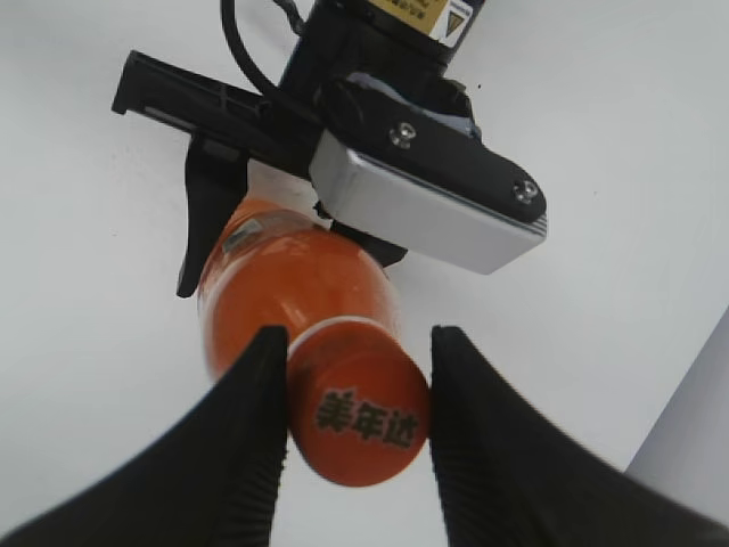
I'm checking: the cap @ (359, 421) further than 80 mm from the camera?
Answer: yes
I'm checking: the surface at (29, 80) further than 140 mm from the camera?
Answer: yes
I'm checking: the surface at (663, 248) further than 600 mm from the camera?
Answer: no
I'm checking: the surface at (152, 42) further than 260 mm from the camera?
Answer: yes
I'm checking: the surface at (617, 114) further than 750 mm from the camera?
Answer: no
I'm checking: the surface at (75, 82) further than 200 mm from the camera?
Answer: yes
